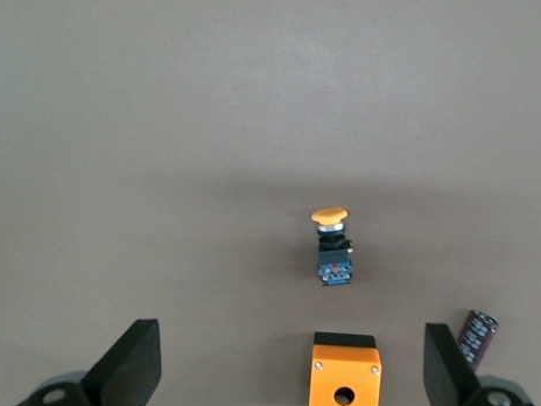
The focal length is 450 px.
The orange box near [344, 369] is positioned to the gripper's right.
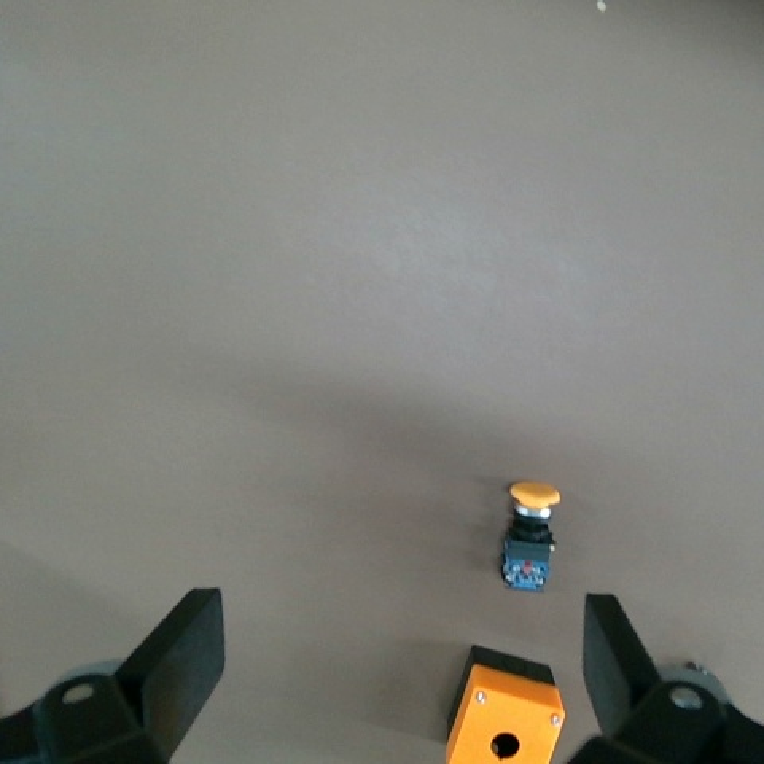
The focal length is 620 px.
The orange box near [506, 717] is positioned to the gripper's right.
